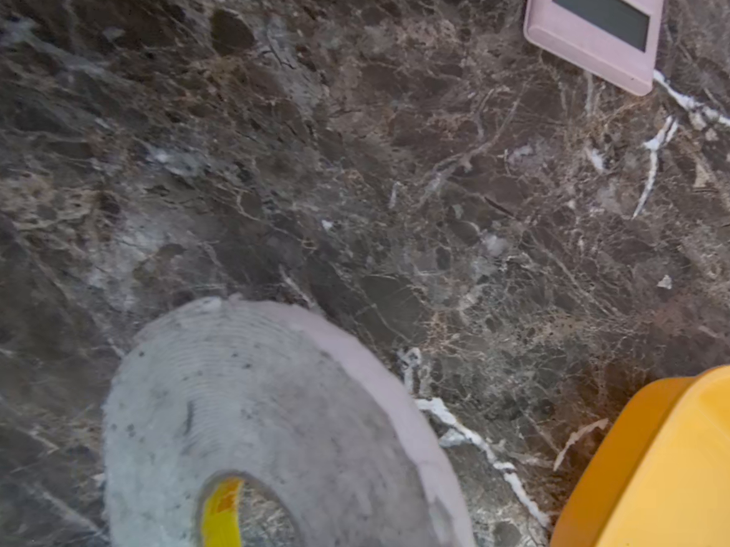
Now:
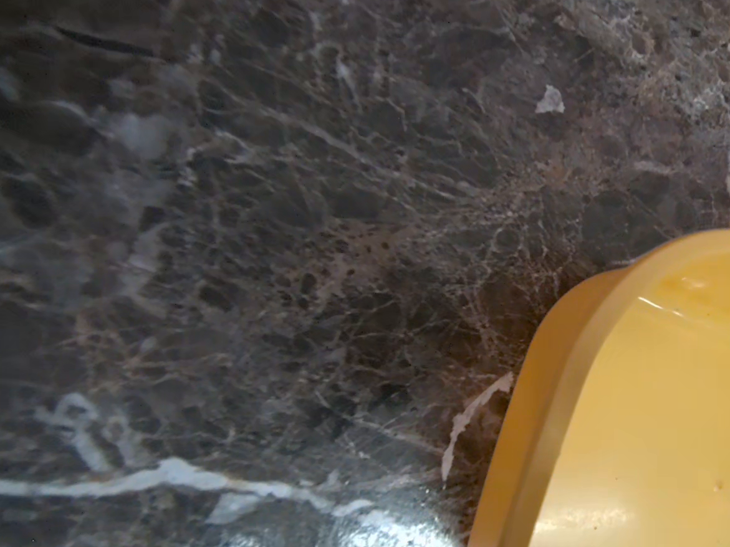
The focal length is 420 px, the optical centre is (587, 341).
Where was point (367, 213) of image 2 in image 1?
[568, 308]
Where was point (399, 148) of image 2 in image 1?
[592, 283]
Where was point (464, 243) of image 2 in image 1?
[606, 338]
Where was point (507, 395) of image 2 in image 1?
[602, 431]
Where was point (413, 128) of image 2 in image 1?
[600, 276]
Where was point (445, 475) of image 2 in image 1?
[555, 468]
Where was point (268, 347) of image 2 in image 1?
[502, 357]
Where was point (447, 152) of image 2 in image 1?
[612, 291]
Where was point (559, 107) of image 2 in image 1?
[668, 286]
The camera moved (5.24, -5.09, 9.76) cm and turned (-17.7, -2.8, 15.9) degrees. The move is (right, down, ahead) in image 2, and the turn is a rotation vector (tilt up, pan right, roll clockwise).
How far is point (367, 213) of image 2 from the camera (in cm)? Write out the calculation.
In image 1: (568, 308)
Lens distortion: small, but non-square pixels can throw off triangulation
Estimated depth ≈ 12.7 cm
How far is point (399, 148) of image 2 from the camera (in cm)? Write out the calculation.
In image 1: (592, 283)
Lens distortion: small, but non-square pixels can throw off triangulation
Estimated depth ≈ 12.8 cm
